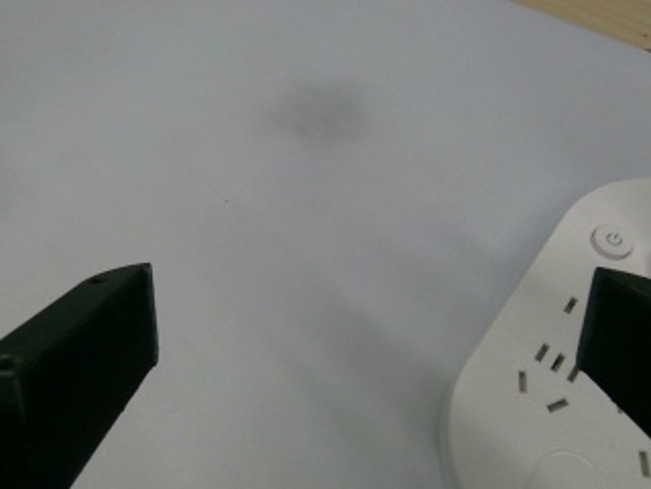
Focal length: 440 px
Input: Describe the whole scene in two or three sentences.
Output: A white power strip with rounded corners, a power button and several socket slots lies on a pale grey-white surface, partly cut off at the right. Two dark gripper jaws reach in from the left and right edges. A bit of light wood-coloured surface shows in the top right corner.
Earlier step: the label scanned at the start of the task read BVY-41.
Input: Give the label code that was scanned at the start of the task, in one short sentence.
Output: The scanned label code was BVY-41.
Input: Straight-line distance, the surface at (149, 221) to the power button at (613, 243)?
Output: Around 9.3 inches
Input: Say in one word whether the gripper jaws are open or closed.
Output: Open
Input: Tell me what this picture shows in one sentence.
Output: The picture shows a white power strip on a pale surface, seen between two dark gripper jaws.
